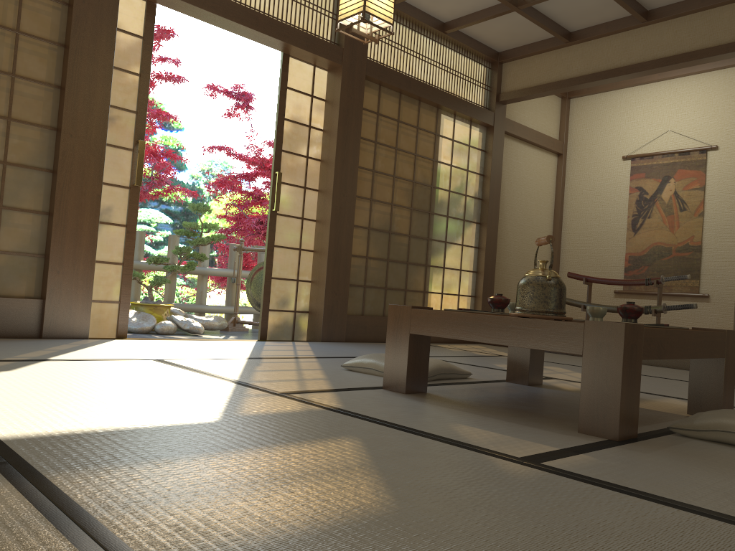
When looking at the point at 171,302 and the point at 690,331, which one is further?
the point at 171,302

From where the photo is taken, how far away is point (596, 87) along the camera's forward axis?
7.19m

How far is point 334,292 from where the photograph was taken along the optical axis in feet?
16.8

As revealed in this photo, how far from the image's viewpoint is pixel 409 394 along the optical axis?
98.7 inches

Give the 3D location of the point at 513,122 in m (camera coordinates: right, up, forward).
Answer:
(1.55, 1.62, 6.74)

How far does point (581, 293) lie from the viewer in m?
7.20

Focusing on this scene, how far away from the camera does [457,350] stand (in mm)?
5202

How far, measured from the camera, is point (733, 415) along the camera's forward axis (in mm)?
2040

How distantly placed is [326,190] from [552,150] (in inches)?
132

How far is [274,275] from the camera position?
16.3 feet

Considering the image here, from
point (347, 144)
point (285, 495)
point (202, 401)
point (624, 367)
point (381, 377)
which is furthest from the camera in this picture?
point (347, 144)

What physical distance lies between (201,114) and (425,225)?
6545 millimetres

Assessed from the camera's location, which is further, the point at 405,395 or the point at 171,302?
the point at 171,302

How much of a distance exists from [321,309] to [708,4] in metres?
3.91

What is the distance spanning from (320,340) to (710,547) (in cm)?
410

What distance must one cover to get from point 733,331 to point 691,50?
140 inches

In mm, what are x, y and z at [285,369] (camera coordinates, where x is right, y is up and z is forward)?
(-393, -448, 3046)

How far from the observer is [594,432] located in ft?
6.35

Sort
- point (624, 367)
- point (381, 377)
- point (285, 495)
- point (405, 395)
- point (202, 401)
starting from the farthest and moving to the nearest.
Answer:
point (381, 377), point (405, 395), point (202, 401), point (624, 367), point (285, 495)

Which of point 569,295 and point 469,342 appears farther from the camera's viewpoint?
point 569,295

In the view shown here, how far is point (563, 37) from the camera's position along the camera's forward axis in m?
5.86

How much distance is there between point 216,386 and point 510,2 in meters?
4.34

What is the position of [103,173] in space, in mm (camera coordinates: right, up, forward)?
(-1679, 647, 4052)
